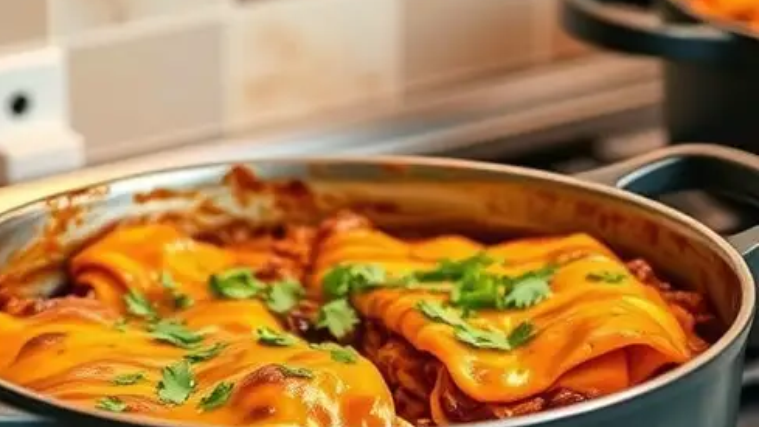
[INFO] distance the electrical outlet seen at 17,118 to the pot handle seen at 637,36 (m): 0.30
